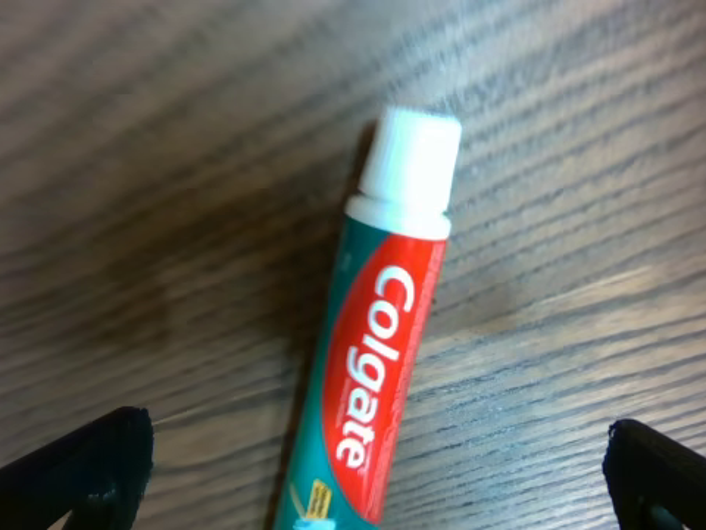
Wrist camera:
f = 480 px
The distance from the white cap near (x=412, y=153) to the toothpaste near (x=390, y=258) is 2 centimeters.
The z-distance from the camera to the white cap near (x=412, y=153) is 9 centimeters.
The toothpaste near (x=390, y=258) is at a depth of 9 centimeters.
